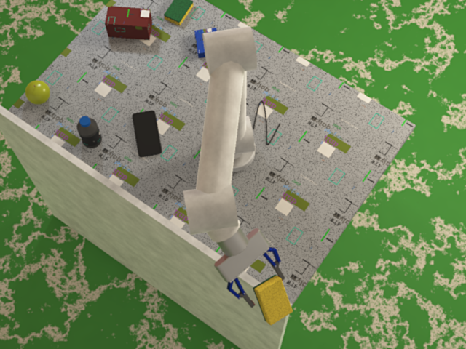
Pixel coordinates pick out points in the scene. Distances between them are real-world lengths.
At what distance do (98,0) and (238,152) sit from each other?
164.8 cm

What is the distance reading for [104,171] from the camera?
7.569 feet

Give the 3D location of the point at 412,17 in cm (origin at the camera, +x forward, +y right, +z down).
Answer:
(351.1, 80.6, -70.8)

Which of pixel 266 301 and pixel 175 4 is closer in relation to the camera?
pixel 266 301

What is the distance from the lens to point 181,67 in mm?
2445

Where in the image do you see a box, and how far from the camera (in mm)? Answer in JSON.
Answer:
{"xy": [128, 22], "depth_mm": 2422}

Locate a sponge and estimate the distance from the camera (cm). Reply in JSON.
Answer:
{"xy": [272, 299], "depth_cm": 194.2}

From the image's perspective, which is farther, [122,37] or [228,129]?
[122,37]

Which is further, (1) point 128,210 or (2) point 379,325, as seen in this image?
(2) point 379,325

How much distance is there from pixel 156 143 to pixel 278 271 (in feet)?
2.025

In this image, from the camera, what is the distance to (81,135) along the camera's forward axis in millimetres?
2264

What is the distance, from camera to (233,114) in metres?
1.805

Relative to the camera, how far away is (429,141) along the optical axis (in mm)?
3267

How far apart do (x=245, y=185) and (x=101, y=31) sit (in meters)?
0.700

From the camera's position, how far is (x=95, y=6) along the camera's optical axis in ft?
11.618

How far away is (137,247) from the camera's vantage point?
258.5cm

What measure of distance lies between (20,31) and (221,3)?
0.909m

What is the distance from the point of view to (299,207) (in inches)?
88.94

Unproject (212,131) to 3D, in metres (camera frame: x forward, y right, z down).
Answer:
(1.794, -0.048, -0.098)
